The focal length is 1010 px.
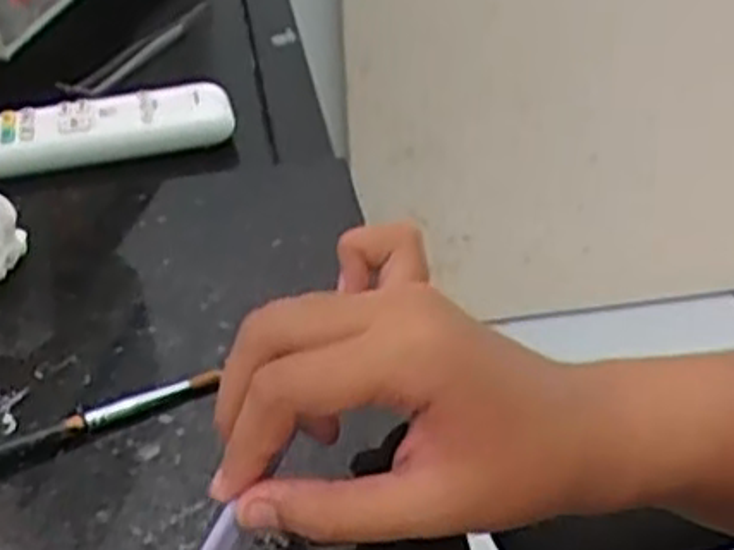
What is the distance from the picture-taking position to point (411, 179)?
146.6 centimetres

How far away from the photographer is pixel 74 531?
1.051ft

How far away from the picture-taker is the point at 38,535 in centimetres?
32.0

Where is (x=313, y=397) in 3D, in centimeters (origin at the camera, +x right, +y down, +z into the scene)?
(-1.5, 3.4, 27.7)

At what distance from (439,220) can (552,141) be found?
245mm

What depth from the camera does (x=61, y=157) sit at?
53.4cm

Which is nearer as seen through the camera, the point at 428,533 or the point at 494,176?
the point at 428,533

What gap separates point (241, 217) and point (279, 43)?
236 millimetres

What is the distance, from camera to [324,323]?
0.29 meters

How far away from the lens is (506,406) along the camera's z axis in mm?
292

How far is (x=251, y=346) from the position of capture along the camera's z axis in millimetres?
290

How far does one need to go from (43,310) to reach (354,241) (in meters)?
0.16

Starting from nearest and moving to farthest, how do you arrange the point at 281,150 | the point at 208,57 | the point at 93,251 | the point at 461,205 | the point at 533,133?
1. the point at 93,251
2. the point at 281,150
3. the point at 208,57
4. the point at 533,133
5. the point at 461,205

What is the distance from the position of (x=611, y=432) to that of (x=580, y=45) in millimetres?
879

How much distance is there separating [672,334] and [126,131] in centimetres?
134.0

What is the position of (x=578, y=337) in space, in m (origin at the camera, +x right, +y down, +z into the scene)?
(0.341, 0.101, 1.651)

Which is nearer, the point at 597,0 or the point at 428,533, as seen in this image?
the point at 428,533

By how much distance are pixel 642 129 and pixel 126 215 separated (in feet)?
3.50

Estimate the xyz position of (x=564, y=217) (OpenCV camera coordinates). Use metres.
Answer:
(0.297, -0.087, 1.538)

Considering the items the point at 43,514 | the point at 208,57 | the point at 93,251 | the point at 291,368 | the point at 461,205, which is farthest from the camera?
the point at 461,205

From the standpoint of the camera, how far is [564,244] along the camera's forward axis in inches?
63.24

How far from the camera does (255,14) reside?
720 millimetres

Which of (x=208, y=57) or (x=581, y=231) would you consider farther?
(x=581, y=231)
